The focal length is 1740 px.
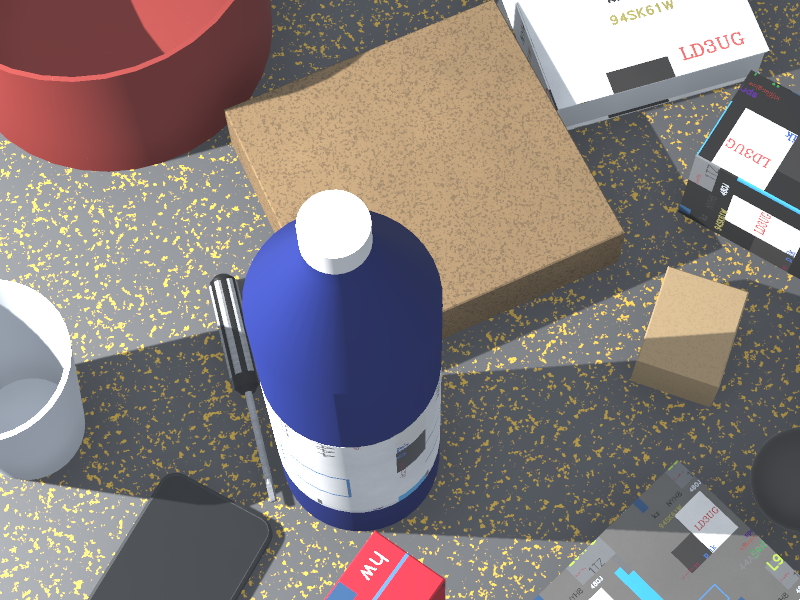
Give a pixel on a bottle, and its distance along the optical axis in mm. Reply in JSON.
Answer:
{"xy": [349, 360], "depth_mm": 733}

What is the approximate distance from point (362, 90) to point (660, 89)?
18.0 cm

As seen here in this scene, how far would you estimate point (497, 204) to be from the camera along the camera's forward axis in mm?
986

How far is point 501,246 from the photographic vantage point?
97.6cm

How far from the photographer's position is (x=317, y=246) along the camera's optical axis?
685mm

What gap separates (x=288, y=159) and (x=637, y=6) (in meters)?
0.23

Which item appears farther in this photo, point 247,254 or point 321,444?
point 247,254

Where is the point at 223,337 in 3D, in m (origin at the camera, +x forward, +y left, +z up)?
(0.992, 0.101, -0.021)

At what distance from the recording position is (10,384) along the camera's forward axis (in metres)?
0.99

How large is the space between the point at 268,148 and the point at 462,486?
0.22 meters

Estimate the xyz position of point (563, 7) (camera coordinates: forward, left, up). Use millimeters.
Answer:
(1048, -98, 176)

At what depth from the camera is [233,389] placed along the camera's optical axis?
99.2cm

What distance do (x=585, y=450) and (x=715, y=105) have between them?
0.23 m

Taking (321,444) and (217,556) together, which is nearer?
(321,444)

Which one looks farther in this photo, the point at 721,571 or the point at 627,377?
the point at 627,377

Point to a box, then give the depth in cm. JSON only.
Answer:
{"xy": [689, 336], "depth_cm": 96.3}

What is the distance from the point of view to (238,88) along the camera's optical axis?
3.400ft

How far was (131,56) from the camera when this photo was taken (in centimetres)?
107.1

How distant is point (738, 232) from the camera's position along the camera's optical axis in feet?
3.31
